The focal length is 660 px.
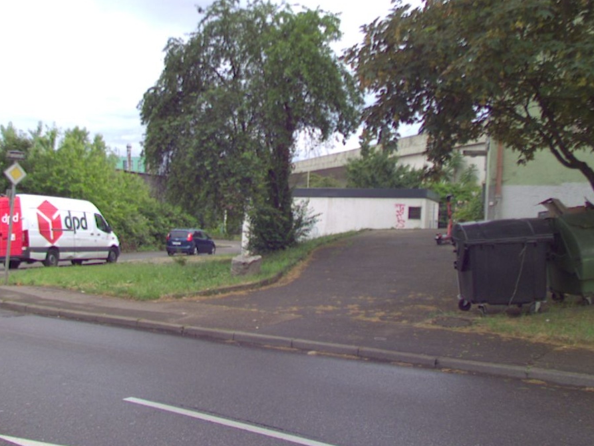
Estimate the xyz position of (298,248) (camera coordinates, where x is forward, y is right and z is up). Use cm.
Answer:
(1861, 1, -70)

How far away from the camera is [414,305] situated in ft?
38.5

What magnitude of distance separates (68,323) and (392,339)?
5.74 m

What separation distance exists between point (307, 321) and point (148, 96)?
9.62 m

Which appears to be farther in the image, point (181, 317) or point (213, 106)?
point (213, 106)

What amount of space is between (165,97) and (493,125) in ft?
31.2

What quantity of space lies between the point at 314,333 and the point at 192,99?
10.2 metres

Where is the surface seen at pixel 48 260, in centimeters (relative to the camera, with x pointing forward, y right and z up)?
(2274, -885, -130)

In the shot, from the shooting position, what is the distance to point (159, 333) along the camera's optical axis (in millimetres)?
10316

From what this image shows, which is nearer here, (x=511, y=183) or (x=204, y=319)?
(x=204, y=319)

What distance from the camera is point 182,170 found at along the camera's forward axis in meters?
16.6

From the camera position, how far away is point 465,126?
10.1 meters

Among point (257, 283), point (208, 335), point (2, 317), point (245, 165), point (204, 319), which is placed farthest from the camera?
point (245, 165)

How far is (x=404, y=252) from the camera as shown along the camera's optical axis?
16418mm

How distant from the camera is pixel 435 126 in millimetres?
10580

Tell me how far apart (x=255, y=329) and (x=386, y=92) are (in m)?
3.79

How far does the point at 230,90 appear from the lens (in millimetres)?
16674

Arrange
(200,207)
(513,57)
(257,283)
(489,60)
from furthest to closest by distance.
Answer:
(200,207) > (257,283) > (513,57) > (489,60)

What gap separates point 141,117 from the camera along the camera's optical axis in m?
18.1

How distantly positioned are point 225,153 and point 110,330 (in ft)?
22.4

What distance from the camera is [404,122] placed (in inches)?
363

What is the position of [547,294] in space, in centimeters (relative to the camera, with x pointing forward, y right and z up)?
(1042, 368, -104)

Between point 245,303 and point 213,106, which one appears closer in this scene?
point 245,303
